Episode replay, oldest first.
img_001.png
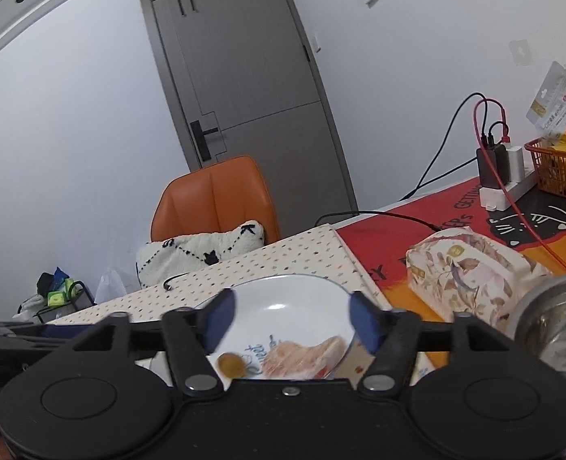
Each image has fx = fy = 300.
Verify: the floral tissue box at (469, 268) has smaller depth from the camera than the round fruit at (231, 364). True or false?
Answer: true
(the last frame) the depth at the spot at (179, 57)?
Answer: about 1.49 m
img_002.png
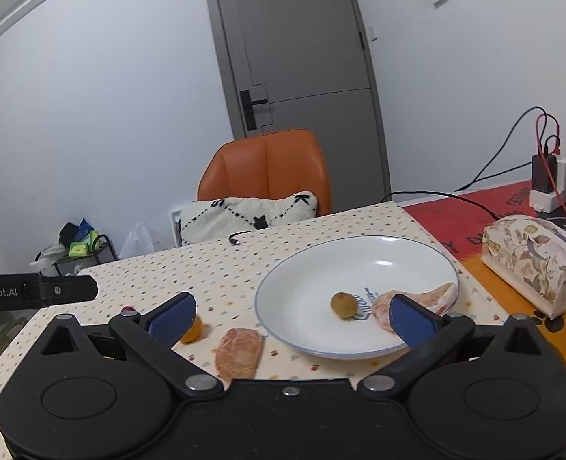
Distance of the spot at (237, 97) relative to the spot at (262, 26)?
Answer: about 0.47 m
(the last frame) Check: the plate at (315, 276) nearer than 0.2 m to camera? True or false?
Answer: false
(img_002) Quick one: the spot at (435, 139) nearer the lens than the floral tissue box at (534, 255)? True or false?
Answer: false
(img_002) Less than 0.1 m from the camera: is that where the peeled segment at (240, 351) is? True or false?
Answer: false
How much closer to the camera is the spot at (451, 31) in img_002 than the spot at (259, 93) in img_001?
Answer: 0.85 m
